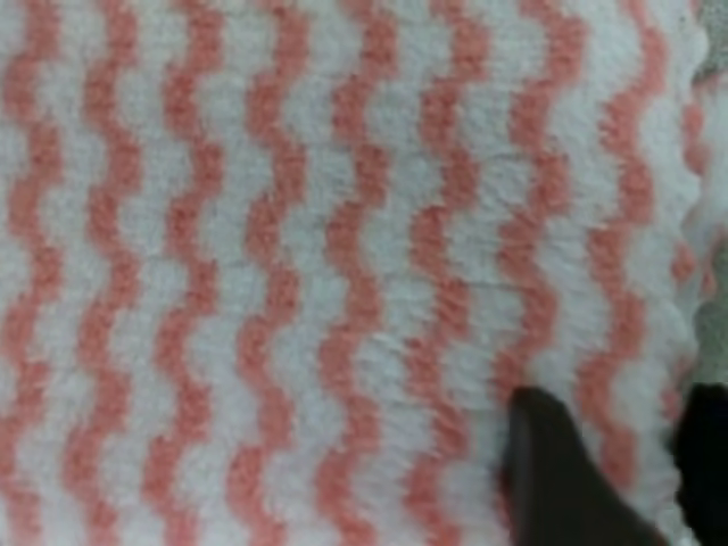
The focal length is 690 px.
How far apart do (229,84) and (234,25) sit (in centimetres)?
1.2

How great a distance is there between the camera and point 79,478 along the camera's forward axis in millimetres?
140

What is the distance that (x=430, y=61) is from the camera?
0.137 meters

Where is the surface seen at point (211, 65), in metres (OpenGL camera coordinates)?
(-0.029, 0.047, -0.145)

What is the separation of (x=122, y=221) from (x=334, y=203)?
0.046 meters

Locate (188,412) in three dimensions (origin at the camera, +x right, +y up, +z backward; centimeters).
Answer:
(-3.3, -2.4, -14.0)

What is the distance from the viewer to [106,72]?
0.148 meters

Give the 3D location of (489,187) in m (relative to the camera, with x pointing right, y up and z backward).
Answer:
(0.027, 0.021, -0.136)

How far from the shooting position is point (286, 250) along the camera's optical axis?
0.140 m

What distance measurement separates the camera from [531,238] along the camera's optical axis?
0.444ft

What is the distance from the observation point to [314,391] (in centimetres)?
13.6

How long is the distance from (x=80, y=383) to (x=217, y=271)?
0.120ft

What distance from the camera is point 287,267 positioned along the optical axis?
0.459 ft

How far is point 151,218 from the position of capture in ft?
0.478

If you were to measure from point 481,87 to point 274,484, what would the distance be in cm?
8.8

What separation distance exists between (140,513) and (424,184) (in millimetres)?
86

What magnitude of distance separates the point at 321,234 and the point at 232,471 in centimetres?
5.0

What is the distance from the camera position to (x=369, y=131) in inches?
5.50
